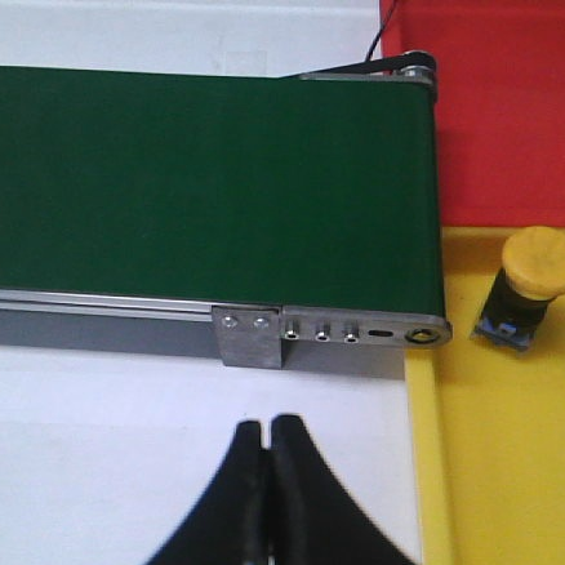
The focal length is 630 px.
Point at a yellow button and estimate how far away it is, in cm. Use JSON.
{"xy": [545, 263], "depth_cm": 29.8}
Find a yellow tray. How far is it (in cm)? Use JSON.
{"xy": [547, 448], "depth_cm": 33.1}
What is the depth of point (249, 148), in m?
0.34
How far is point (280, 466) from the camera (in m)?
0.09
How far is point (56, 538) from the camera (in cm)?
32.0
